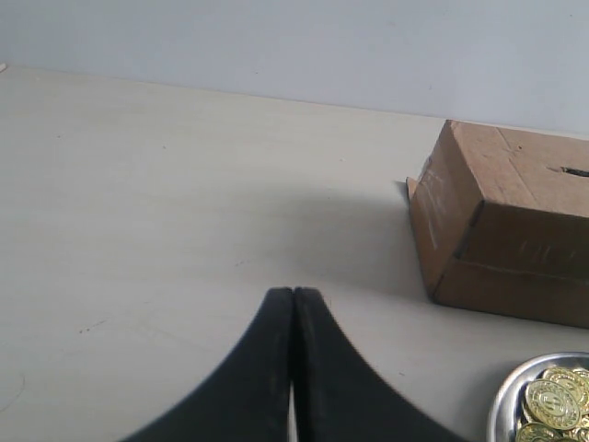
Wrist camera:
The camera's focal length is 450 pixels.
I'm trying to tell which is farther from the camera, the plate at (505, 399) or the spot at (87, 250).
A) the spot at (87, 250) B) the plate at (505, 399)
A
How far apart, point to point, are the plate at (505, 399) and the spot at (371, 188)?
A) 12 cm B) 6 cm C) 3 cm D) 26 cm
D
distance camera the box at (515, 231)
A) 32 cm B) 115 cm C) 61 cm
A
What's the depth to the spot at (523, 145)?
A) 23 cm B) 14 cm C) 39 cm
C
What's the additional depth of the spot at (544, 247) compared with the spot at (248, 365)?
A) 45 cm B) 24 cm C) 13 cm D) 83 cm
B
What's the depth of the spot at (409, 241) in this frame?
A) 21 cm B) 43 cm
B
